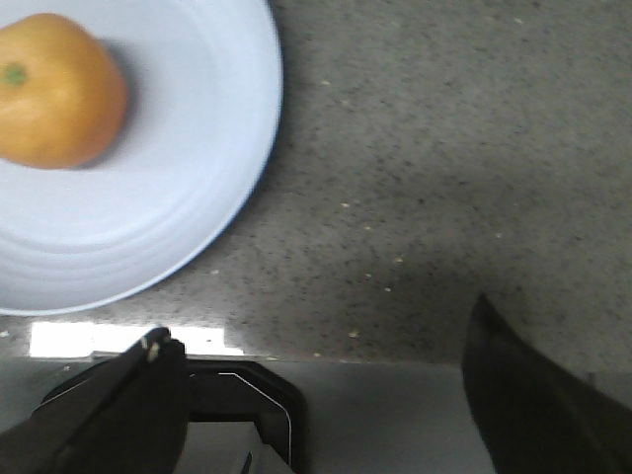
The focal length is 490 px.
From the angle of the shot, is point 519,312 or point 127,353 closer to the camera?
point 127,353

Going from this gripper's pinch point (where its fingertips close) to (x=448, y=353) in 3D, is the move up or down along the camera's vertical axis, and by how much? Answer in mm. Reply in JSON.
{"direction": "down", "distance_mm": 39}

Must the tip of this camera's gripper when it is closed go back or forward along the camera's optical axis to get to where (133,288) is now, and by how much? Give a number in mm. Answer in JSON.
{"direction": "forward", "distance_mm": 126}

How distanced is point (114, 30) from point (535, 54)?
250 mm

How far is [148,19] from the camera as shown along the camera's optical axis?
287mm

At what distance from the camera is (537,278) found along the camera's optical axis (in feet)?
0.905

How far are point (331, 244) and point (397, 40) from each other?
0.422 feet

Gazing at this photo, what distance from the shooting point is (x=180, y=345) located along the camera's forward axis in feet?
0.368

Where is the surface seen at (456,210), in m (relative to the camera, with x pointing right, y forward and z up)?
(0.082, 0.280, 0.008)

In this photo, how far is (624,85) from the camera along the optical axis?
29.2 cm

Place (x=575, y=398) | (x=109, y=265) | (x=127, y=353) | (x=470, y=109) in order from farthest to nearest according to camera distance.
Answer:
1. (x=470, y=109)
2. (x=109, y=265)
3. (x=127, y=353)
4. (x=575, y=398)

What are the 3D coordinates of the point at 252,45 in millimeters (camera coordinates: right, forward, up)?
(-33, 270, 99)

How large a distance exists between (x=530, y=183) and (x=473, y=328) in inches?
7.89

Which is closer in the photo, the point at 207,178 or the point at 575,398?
the point at 575,398

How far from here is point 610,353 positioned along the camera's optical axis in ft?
0.892

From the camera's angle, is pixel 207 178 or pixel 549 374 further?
pixel 207 178

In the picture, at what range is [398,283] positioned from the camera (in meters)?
0.274

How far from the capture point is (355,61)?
0.952 ft

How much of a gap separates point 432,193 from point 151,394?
0.711 ft

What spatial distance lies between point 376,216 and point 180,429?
0.187 metres

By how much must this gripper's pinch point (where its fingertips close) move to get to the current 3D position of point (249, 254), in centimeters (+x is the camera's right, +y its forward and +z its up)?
(-3.9, 15.8, 1.6)

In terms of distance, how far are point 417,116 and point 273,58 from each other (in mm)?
90

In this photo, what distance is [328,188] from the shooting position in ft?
0.919

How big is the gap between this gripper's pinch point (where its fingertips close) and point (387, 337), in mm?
162

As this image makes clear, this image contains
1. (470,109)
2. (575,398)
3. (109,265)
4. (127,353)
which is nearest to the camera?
(575,398)

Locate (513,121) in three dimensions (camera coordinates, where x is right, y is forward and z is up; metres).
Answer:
(0.118, 0.287, 0.061)

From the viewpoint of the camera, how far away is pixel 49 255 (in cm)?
27.0
